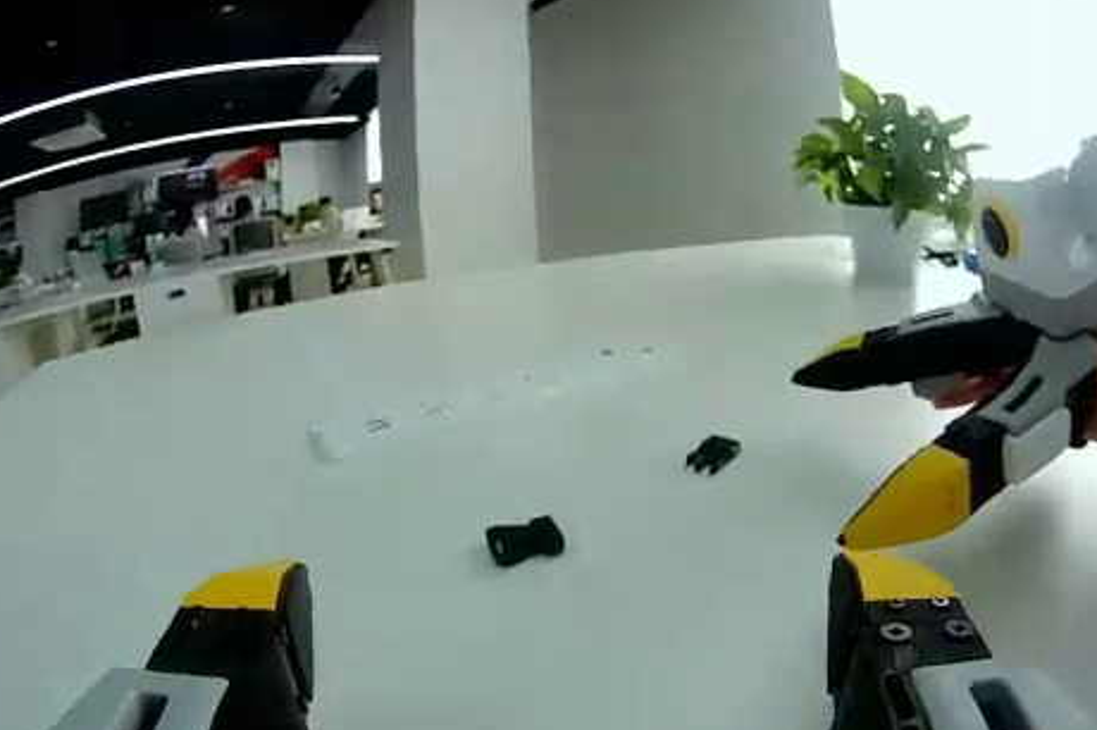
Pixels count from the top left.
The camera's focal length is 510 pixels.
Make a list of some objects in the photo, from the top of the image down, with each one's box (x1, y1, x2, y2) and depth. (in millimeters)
- green potted plant: [794, 72, 985, 284], 645 mm
- white cabinet: [291, 260, 331, 301], 4148 mm
- white cabinet: [136, 277, 231, 339], 1529 mm
- white power strip: [310, 346, 661, 463], 291 mm
- small black plastic part: [687, 434, 742, 475], 251 mm
- small black plastic part: [484, 515, 565, 568], 189 mm

